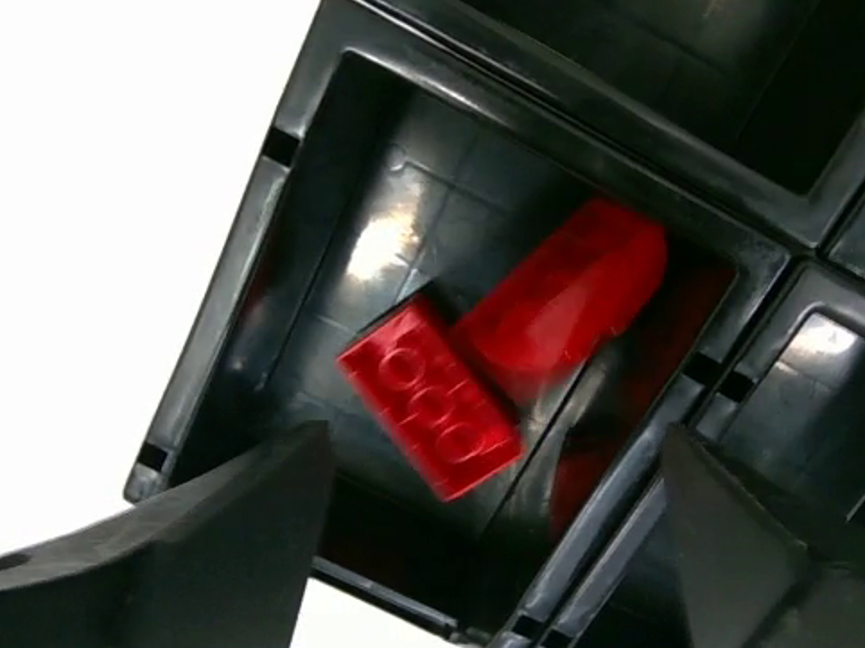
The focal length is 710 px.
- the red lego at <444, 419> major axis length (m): 0.061
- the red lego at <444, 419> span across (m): 0.035
